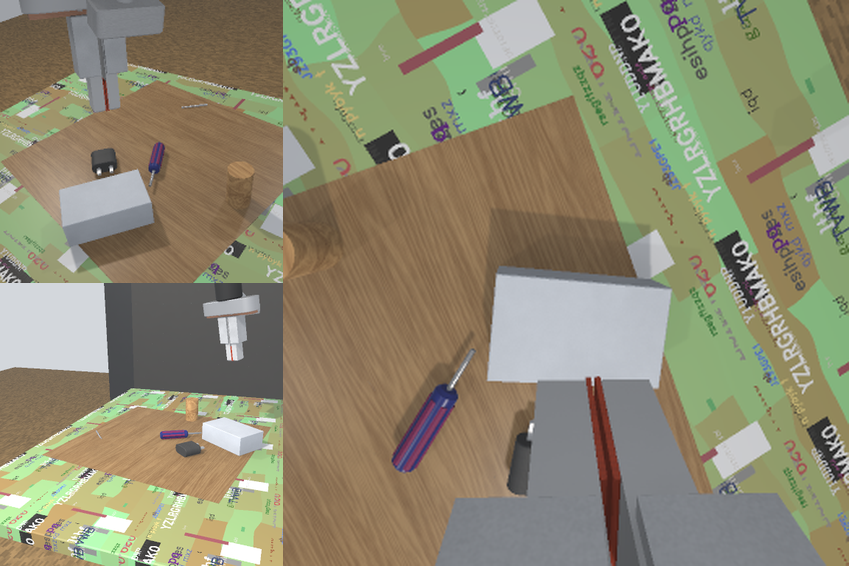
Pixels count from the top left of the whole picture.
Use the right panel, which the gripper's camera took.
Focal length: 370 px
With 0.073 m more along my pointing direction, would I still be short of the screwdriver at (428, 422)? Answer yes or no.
Yes.

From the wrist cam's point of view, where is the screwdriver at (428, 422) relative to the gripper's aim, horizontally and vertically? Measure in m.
Left 0.109 m, then down 0.121 m.

